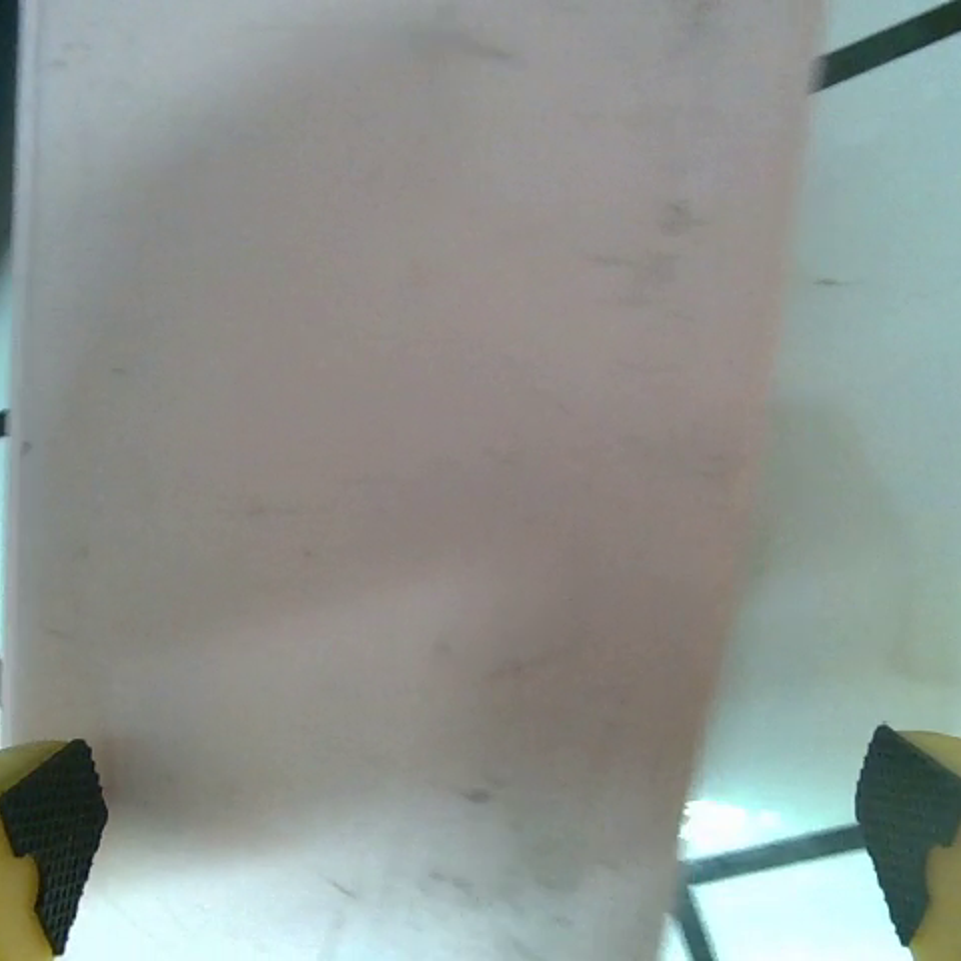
Lining up with the spot at (403, 399) — what's the left/right and up/down move for the gripper?
0.8 cm left and 4.3 cm up

Moving forward 3 cm along where it's aimed, does the hand stay short of the spot at (403, 399)? Answer yes or no.
no

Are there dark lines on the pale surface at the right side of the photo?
Yes, there are.

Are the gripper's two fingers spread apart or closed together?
Spread apart

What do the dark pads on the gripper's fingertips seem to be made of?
They seem to be made of a textured, rubber-like material.

